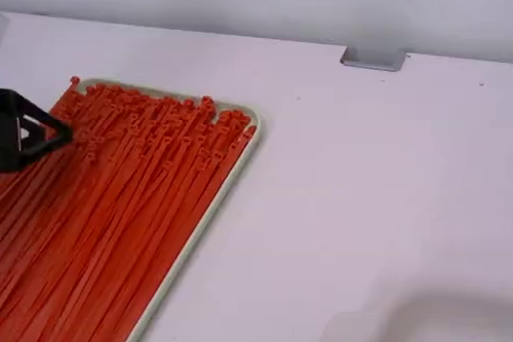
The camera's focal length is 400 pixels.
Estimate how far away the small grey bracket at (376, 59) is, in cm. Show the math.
Physical size ~ 6.5 cm
Edge pixels: (341, 58), (403, 60)
Size in pixels = sqrt((403 - 341)**2 + (60 - 58)**2) = 62 px
Depth = focal length * physical size / size in pixels = 400 * 6.5 / 62 = 41.9 cm
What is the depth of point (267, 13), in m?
0.47
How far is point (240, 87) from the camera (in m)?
0.43
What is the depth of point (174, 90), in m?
0.43
